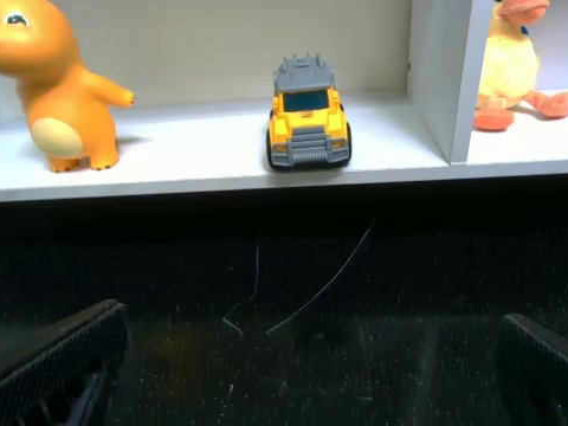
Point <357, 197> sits 17.0in from the camera.
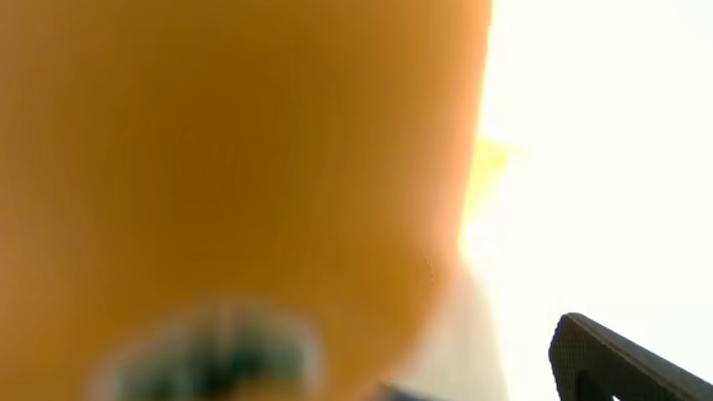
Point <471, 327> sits 5.3in from the camera.
